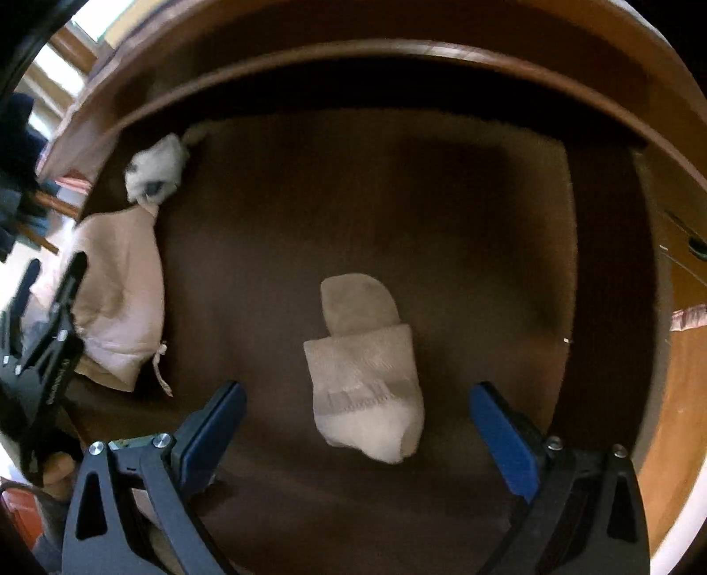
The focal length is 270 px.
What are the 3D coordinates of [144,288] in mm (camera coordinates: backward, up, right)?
(-187, 15, -189)

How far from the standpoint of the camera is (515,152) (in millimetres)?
160

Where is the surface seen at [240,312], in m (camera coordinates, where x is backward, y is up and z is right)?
(-0.178, -0.006, -0.082)

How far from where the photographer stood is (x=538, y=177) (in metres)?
0.15

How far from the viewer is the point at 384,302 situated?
0.523 feet

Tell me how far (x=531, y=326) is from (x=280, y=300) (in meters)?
0.16

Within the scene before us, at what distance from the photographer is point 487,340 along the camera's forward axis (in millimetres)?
145

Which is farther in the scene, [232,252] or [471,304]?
[232,252]

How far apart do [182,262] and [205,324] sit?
6.6 cm

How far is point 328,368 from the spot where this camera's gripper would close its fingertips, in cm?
2.2

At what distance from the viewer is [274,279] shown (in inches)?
6.99

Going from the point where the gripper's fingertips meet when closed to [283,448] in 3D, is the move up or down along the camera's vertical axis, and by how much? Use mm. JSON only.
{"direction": "down", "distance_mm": 63}

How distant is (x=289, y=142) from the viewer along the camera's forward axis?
199 mm

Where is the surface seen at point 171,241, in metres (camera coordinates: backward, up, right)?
(-0.206, 0.059, -0.174)

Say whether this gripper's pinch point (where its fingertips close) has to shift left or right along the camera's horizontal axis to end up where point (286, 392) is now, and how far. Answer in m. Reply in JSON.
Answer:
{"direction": "left", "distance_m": 0.046}

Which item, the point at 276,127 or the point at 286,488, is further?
the point at 276,127

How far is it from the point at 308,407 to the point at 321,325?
53 millimetres

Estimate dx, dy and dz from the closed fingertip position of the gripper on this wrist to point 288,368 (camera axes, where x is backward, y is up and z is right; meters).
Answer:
(-0.036, -0.004, -0.045)

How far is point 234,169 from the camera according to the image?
8.11 inches

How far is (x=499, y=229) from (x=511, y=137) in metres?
0.09

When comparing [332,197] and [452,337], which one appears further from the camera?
[332,197]

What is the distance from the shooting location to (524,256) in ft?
0.49

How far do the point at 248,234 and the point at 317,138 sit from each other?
9.9 centimetres

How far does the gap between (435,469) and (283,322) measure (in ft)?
0.46

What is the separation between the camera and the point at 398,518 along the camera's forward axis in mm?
146
